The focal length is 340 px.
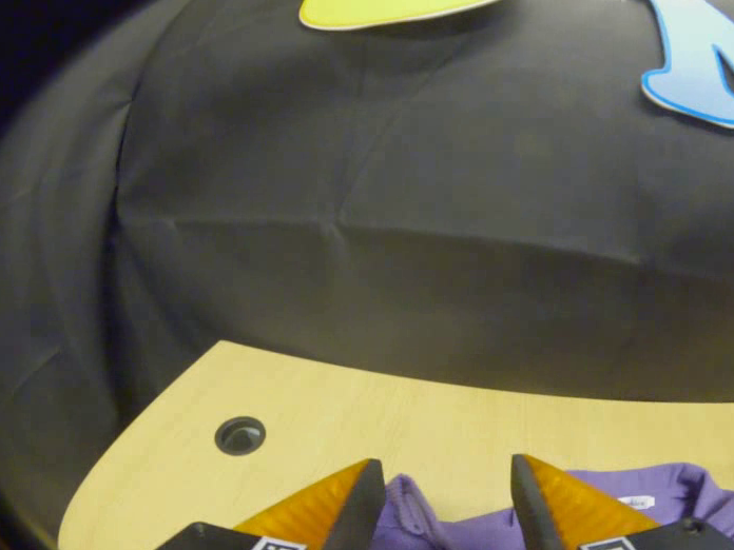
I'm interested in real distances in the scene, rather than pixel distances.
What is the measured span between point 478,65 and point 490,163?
12.7cm

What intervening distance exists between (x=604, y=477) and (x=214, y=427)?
0.384 meters

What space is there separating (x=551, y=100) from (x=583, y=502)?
13.66 inches

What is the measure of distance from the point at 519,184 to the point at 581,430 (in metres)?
0.289

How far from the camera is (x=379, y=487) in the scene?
0.129 meters

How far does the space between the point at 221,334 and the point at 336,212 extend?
34.1cm

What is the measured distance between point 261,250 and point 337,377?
0.214 m

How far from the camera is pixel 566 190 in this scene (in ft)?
0.867

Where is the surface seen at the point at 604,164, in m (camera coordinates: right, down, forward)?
(0.210, -0.129, 0.244)

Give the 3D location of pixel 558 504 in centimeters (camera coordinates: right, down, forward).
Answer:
(5.9, 8.6, 7.3)

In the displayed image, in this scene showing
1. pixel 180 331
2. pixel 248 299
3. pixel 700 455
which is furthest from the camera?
pixel 180 331

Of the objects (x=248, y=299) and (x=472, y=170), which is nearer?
(x=472, y=170)

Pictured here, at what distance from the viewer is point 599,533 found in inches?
1.97

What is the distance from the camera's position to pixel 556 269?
0.287 metres

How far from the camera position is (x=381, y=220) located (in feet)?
1.159

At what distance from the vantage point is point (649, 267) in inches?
9.58

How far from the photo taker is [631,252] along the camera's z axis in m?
0.249

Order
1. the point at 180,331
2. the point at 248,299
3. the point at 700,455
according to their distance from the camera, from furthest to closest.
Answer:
the point at 180,331
the point at 248,299
the point at 700,455

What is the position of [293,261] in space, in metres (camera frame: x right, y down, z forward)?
(-0.093, -0.020, 0.420)

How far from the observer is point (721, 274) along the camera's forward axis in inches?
7.87

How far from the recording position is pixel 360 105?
33.4 centimetres

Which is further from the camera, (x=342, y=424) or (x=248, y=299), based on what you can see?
(x=248, y=299)

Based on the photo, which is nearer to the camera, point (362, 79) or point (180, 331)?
point (362, 79)
